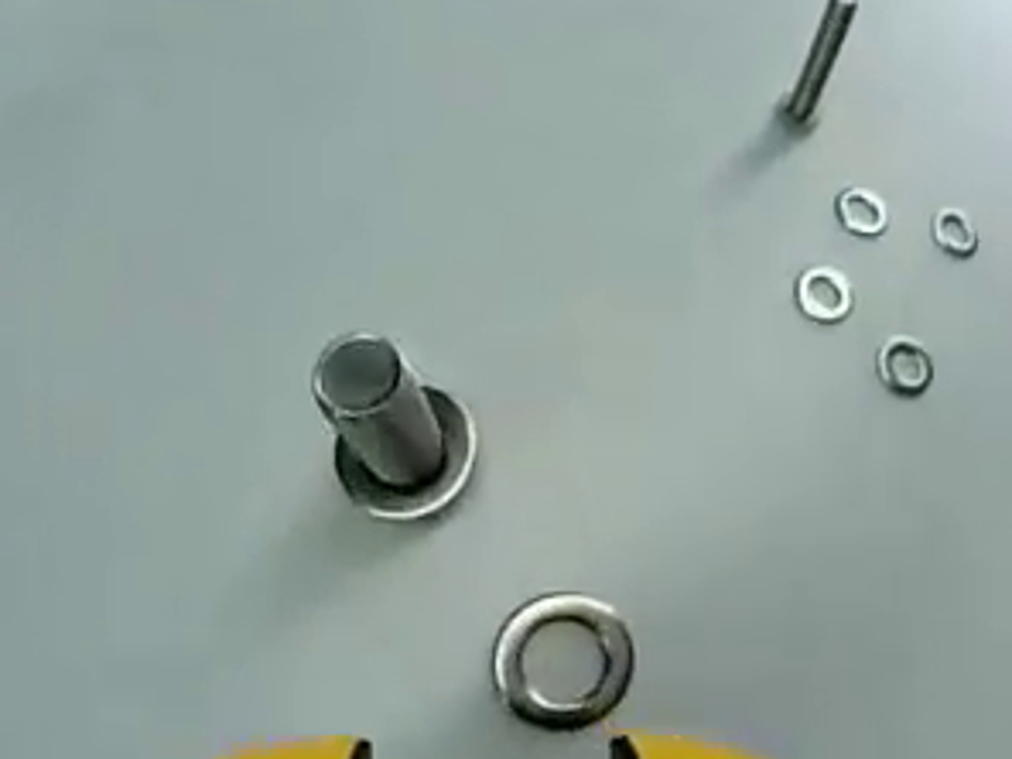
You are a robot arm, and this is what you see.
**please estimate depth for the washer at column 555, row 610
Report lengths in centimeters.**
18.4

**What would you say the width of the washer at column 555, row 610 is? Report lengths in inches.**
1.4

